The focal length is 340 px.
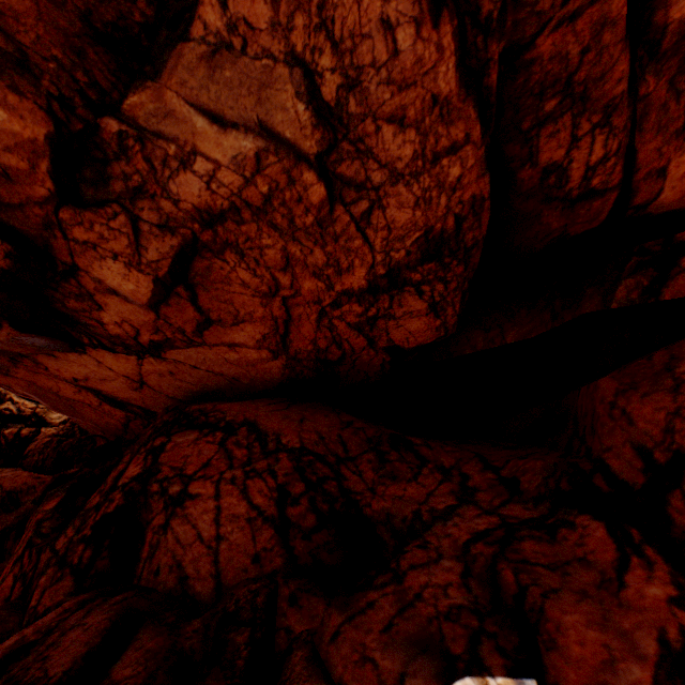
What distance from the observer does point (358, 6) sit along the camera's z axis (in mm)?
4520

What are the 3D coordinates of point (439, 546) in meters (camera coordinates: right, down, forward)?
(1.29, 2.72, 4.57)

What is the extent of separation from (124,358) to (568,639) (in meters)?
9.83

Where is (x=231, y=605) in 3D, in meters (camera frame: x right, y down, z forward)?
(-1.44, 3.41, 4.45)

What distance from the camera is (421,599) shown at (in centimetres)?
405

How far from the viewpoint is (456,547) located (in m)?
4.57

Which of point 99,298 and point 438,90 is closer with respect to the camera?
point 438,90

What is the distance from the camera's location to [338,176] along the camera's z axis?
18.0 ft

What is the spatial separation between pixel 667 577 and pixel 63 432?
39.5 metres

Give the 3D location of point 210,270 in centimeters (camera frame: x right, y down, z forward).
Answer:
(-259, -142, 671)

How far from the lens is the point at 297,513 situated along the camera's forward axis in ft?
17.7

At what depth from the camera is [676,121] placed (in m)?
5.42

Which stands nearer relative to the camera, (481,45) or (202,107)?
(481,45)

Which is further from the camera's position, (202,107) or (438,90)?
(202,107)

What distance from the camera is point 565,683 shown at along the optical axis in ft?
10.7

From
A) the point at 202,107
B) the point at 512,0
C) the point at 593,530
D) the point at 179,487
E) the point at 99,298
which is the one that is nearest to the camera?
the point at 593,530

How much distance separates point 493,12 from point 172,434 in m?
8.64

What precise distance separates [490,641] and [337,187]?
624 centimetres

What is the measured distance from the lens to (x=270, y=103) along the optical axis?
17.3 ft

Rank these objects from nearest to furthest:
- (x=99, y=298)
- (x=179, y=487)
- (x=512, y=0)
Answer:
(x=512, y=0), (x=179, y=487), (x=99, y=298)

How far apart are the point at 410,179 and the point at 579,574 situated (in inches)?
223

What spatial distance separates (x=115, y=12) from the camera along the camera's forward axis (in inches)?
209

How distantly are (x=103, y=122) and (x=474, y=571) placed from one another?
8.42 meters
